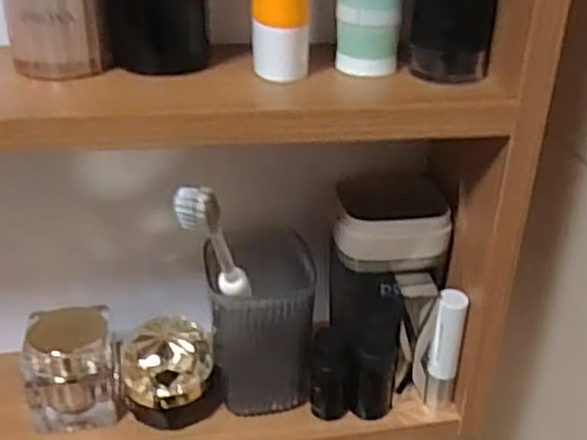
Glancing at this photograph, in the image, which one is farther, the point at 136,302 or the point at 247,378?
the point at 136,302

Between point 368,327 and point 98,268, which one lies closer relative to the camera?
point 368,327

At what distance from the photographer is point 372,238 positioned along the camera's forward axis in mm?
391

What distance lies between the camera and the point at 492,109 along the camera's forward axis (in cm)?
32.2

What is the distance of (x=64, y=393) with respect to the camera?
1.321 ft

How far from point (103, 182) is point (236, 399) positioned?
148mm

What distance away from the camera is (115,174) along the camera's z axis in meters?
0.418

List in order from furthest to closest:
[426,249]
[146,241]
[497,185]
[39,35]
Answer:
[146,241], [426,249], [497,185], [39,35]

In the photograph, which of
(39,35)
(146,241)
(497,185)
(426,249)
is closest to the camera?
(39,35)

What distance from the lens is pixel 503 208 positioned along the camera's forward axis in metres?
0.344

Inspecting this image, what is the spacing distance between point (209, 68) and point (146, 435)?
0.682 ft

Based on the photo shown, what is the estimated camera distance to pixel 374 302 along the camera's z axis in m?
0.401

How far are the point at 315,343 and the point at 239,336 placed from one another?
0.044 meters

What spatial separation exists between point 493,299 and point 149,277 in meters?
0.212

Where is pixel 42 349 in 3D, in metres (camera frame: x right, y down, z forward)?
(-0.133, 0.069, 0.389)

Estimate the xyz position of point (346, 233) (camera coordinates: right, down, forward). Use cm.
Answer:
(3.1, 0.7, 39.3)

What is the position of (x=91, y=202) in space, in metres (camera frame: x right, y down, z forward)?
(-0.118, -0.010, 0.425)

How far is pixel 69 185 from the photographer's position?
0.420 metres

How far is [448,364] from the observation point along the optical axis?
0.402m

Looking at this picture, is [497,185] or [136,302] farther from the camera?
[136,302]

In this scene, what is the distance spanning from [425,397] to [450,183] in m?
0.131

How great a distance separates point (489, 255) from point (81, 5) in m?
0.231

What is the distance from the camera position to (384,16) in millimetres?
327
